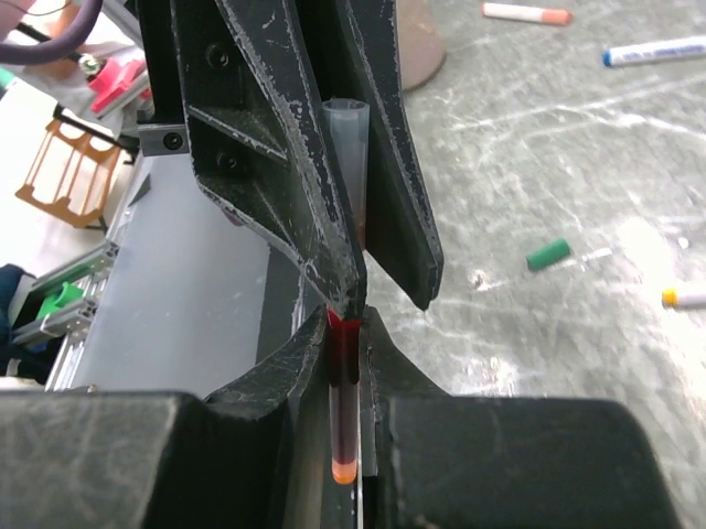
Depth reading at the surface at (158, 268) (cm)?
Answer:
65.7 cm.
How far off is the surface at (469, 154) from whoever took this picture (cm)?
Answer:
42.7 cm.
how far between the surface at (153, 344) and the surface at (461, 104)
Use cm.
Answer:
47.9 cm.
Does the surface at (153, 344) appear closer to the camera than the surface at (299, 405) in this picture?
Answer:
Nope.
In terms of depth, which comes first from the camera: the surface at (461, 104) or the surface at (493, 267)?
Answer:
The surface at (493, 267).
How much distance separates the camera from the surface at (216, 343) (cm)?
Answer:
49.0 cm.
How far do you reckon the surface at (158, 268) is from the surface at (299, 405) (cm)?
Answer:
65.9 cm.
